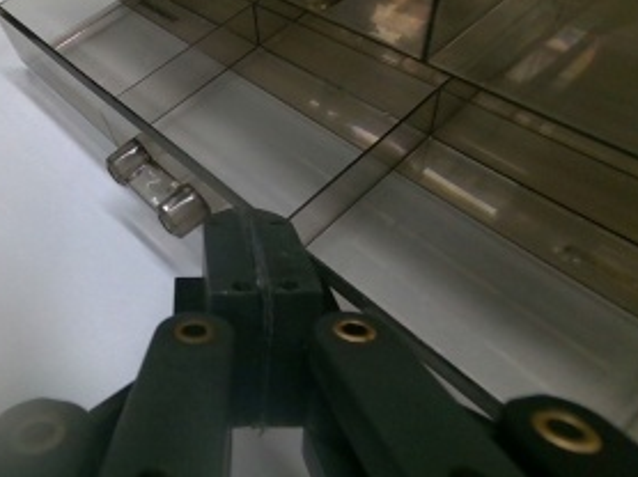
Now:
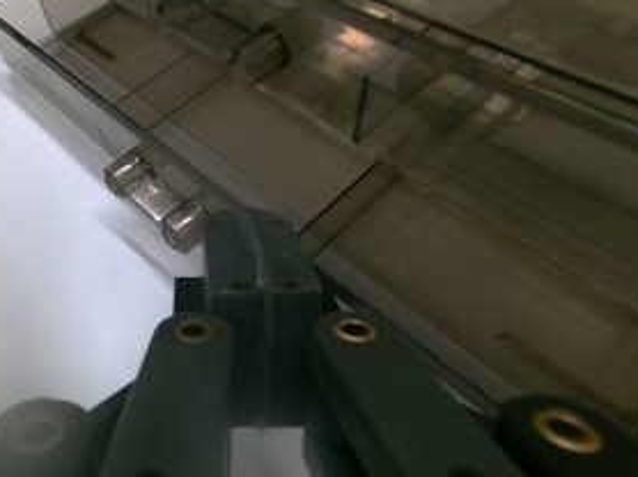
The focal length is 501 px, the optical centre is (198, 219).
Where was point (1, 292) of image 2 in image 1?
[80, 225]
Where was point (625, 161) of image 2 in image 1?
out of view
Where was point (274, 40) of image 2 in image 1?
out of view
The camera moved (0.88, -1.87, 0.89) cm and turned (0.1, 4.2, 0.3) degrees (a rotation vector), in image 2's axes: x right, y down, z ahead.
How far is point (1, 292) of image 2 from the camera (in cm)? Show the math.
Match in image 1: (80, 225)
Lens distortion: small
Without the rotation = (80, 225) rotated by (-0.1, -4.2, -0.3) degrees = (41, 227)
Disparity in y = 227 - 292 = -65 px
Pixels from centre = 227 - 219 = 8 px
Depth = (focal length * move down - pixels from centre * move ahead) / disparity = (501 * (-1.87) - 8 * 0.89) / (-65) = (-936.87 - 7.12) / (-65) = -943.99 / (-65) = 14.5 cm
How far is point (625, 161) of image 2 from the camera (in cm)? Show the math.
Match in image 1: out of view, so can't triangulate
Depth ≈ 6.3 cm
